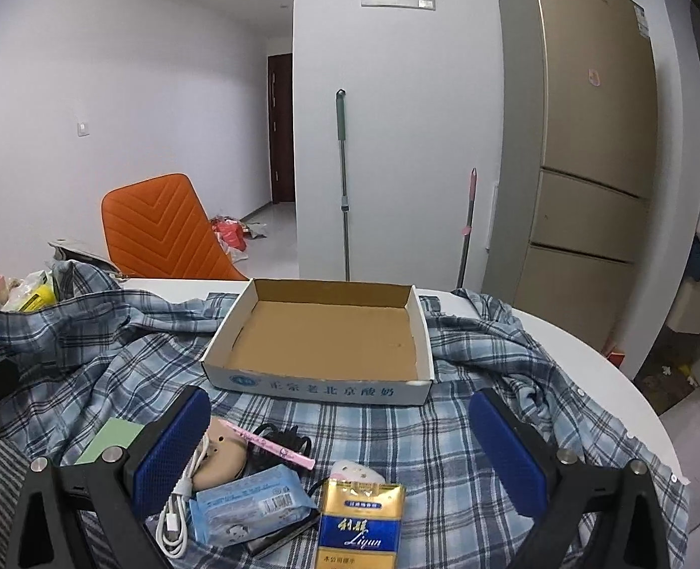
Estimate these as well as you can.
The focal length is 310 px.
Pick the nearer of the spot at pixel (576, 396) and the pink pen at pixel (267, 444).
I'd say the pink pen at pixel (267, 444).
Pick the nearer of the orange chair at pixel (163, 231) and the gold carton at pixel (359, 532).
I'd say the gold carton.
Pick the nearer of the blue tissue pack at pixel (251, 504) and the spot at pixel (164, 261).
I'd say the blue tissue pack at pixel (251, 504).
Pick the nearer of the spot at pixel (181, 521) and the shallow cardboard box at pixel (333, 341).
I'd say the spot at pixel (181, 521).
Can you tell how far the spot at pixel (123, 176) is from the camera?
That's 1577 millimeters.
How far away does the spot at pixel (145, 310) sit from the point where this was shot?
The camera is 377 millimeters from the spot at pixel (145, 310).
